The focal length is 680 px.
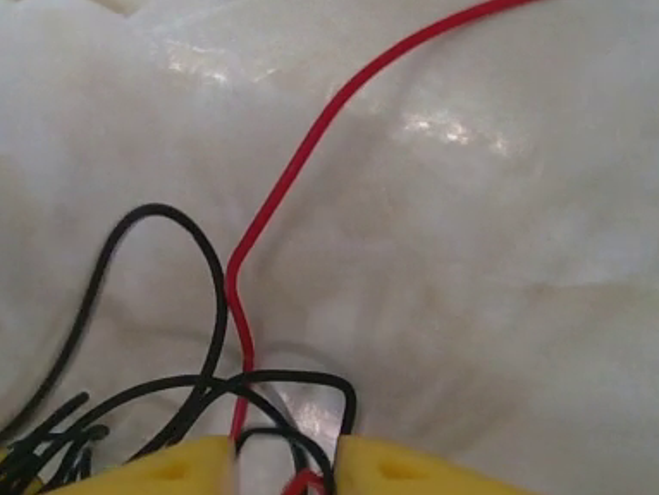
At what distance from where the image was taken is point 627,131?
9.1 cm

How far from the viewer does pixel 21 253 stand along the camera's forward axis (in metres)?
0.132

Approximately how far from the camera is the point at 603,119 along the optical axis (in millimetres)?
92

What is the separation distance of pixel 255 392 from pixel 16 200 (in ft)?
0.202

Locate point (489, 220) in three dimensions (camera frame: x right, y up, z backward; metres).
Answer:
(0.023, 0.004, -0.099)

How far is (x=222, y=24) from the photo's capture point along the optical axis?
10.9 cm

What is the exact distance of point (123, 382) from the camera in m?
0.128

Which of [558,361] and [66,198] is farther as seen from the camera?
[66,198]

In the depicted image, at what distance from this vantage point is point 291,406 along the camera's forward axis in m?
0.116

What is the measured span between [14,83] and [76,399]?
0.063m

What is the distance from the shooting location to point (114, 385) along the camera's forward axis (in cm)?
12.8

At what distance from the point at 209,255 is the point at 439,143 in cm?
4.4

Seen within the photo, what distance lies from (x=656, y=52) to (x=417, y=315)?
0.049 metres

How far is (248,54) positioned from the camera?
0.108m

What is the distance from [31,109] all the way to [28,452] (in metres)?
0.064

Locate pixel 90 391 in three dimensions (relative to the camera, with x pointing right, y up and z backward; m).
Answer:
(-0.047, -0.028, -0.131)

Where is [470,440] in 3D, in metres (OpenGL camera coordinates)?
(0.021, -0.029, -0.106)

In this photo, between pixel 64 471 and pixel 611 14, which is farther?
pixel 64 471

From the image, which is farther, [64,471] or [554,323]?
[64,471]

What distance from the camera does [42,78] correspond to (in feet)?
0.405
